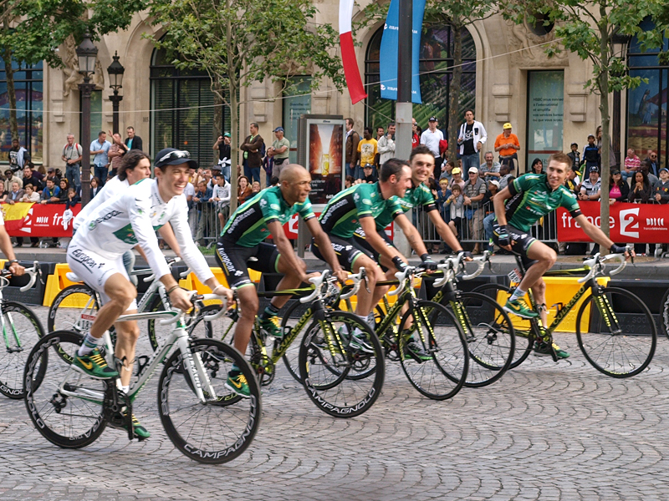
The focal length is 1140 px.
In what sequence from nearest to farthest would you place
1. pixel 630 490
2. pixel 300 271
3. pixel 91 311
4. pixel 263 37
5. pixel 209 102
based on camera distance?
pixel 630 490 → pixel 300 271 → pixel 91 311 → pixel 263 37 → pixel 209 102

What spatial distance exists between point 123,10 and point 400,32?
16707 mm

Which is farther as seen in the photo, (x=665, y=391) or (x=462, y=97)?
(x=462, y=97)

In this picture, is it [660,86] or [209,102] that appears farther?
[209,102]

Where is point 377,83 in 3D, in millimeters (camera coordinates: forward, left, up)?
(31438, -1184, 4587)

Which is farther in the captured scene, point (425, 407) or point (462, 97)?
point (462, 97)

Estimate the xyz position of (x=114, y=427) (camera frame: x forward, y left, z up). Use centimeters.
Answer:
(682, 131, -106)

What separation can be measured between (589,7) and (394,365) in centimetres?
1965

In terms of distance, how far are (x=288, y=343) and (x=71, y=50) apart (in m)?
30.3

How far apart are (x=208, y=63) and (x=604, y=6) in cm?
830

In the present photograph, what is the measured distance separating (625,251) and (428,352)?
2.10 m

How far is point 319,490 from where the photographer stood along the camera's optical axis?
6.04 metres

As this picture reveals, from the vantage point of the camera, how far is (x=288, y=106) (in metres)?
33.1

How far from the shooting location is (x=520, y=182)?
401 inches

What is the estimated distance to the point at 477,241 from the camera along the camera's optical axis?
67.0ft

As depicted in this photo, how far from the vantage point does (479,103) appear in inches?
1172

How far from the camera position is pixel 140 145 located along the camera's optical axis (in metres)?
26.0

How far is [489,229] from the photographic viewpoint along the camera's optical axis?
19906 millimetres

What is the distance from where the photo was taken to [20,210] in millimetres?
25406

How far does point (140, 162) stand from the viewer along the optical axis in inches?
363

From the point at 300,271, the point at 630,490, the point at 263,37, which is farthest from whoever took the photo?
the point at 263,37

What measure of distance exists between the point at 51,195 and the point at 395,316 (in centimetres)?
1896

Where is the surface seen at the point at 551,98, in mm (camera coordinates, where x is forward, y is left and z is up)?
(29453, -5590, 3932)
